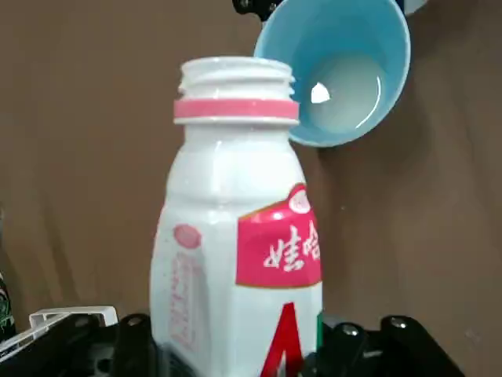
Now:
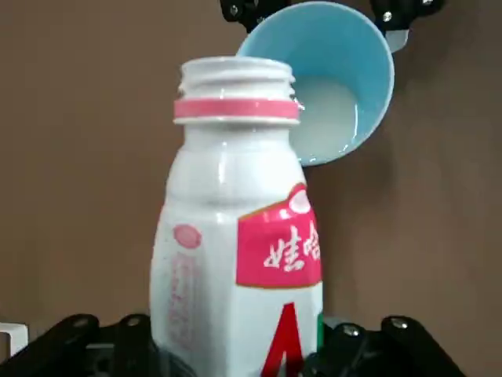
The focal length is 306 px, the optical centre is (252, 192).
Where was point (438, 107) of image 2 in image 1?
[472, 62]
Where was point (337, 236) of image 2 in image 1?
[376, 204]
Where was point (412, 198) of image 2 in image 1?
[450, 159]
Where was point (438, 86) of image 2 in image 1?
[471, 39]
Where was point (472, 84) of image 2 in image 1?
out of view
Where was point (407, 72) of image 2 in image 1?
[434, 30]
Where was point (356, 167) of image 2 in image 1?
[389, 136]
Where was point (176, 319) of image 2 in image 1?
moved
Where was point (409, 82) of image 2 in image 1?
[438, 41]
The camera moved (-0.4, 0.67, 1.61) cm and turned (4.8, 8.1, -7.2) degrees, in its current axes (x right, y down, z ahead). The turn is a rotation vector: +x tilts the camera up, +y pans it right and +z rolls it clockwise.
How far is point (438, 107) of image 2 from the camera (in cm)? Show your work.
Match in image 1: (472, 62)
Lens distortion: small
With the camera's turn undone = (472, 62) rotated by (-4.8, -8.1, 7.2) degrees = (419, 123)
Parallax in x = 419 - 438 = -19 px
Pixels from centre = 419 - 252 = 167 px
Depth = (focal length * move right - pixels from centre * move ahead) / parallax = (306 * (-0.4) - 167 * 1.61) / (-19) = (-122.4 - 268.87) / (-19) = -391.27 / (-19) = 20.6 cm
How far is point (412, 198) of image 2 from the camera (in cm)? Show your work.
Match in image 1: (450, 159)
Lens distortion: small
With the camera's turn undone = (450, 159) rotated by (-4.8, -8.1, 7.2) degrees = (394, 207)
Parallax in x = 394 - 412 = -18 px
Pixels from centre = 394 - 252 = 142 px
Depth = (focal length * move right - pixels from centre * move ahead) / parallax = (306 * (-0.4) - 142 * 1.61) / (-18) = (-122.4 - 228.62) / (-18) = -351.02 / (-18) = 19.5 cm
